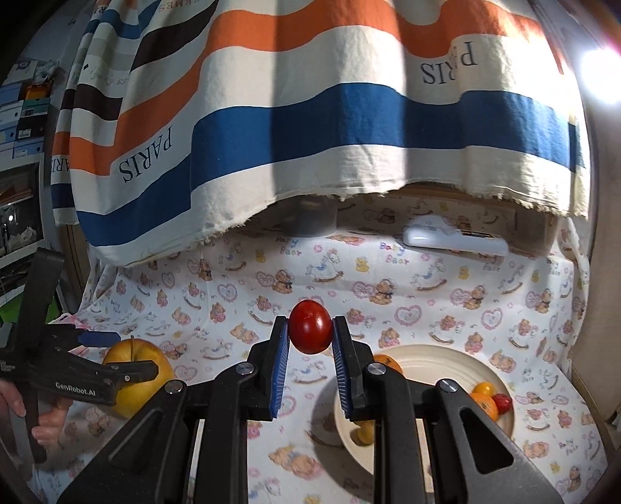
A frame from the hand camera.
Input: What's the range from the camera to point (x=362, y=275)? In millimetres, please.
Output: Approximately 287 millimetres.
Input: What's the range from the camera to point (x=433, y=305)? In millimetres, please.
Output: Approximately 279 millimetres.
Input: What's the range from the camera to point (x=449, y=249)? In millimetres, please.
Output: Approximately 252 millimetres.
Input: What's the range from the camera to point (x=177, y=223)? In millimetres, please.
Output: Approximately 267 millimetres.
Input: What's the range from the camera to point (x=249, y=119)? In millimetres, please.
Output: Approximately 198 millimetres.
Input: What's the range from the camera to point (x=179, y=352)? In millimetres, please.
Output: Approximately 288 millimetres.
